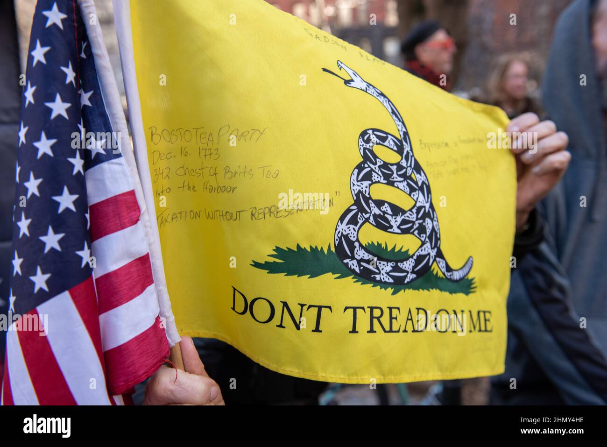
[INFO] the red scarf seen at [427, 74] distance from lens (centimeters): 254.7
